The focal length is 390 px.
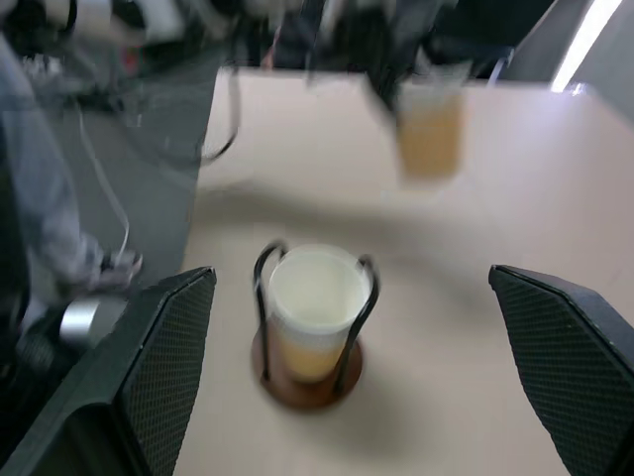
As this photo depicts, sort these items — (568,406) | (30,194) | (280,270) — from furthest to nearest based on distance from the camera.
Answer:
(30,194) > (280,270) > (568,406)

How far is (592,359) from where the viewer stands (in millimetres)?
66

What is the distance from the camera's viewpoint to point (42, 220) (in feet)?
3.24

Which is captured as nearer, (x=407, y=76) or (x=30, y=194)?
(x=407, y=76)

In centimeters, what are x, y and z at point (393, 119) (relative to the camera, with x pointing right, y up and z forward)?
(6.9, 10.0, 33.1)

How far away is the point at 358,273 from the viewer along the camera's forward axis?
1.008 ft

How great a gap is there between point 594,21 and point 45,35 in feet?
4.16

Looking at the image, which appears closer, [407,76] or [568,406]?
[568,406]

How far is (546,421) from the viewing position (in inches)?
3.17

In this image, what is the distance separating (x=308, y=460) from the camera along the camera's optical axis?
308 millimetres

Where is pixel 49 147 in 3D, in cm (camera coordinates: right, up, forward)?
(-63.2, 21.8, 93.1)

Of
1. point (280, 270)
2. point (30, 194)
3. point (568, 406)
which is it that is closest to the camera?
point (568, 406)

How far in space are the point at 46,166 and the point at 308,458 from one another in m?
0.95

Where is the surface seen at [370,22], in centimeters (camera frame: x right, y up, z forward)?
(4.7, 17.1, 30.9)

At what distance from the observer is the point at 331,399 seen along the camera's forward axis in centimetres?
33.8

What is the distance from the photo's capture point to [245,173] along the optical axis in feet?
1.78

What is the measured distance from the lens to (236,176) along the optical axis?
1.765 ft

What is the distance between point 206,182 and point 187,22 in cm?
20.9

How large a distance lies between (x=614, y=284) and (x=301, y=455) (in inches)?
16.00

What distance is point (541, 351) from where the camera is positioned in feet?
0.27

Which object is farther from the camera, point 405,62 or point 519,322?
point 405,62
